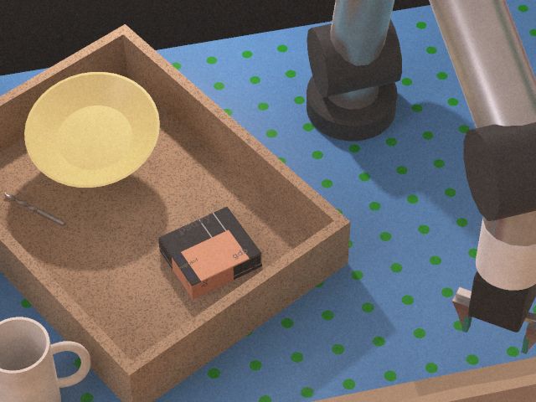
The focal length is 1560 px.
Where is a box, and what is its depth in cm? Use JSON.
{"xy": [210, 252], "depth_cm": 171.6}
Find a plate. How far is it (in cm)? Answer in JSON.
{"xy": [91, 129], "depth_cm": 178.4}
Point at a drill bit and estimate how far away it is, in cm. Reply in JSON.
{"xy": [37, 210], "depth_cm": 178.0}
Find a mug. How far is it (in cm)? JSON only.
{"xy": [23, 353], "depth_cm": 161.0}
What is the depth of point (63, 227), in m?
1.77
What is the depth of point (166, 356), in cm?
158.8
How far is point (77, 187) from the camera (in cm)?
172.6
